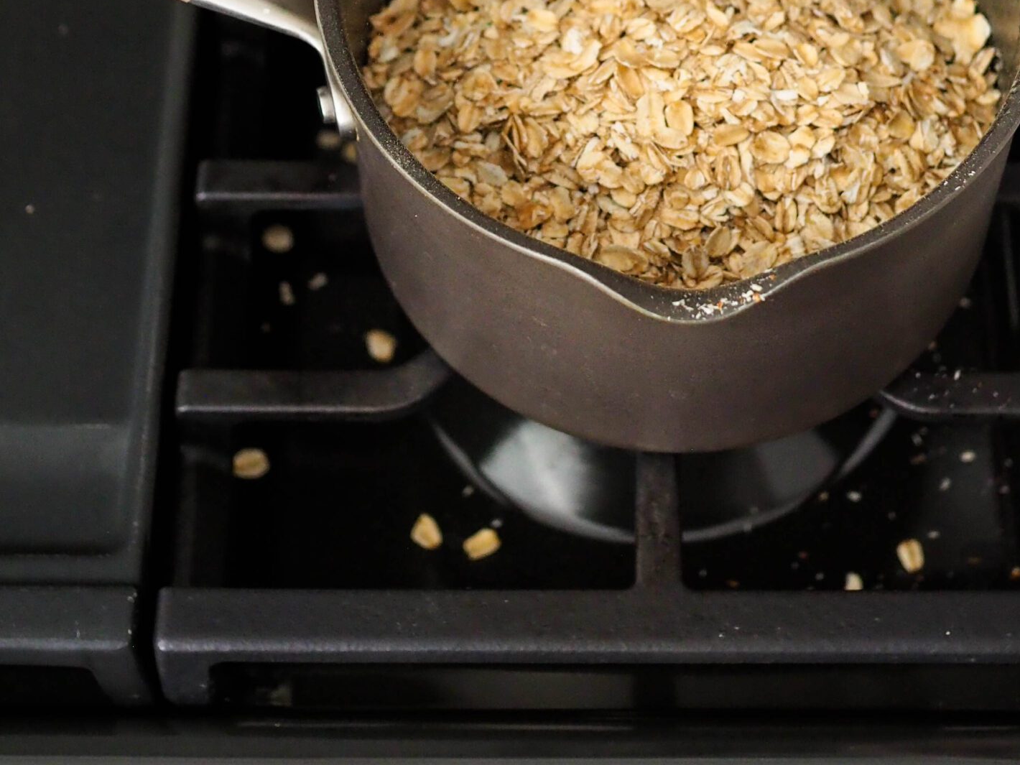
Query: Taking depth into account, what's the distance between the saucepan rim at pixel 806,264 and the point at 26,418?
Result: About 210mm apart.
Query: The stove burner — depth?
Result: It's about 685mm away.
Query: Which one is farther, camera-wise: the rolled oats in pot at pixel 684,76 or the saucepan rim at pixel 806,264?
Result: I think the rolled oats in pot.
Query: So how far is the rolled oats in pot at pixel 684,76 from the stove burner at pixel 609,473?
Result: They're about 106mm apart.
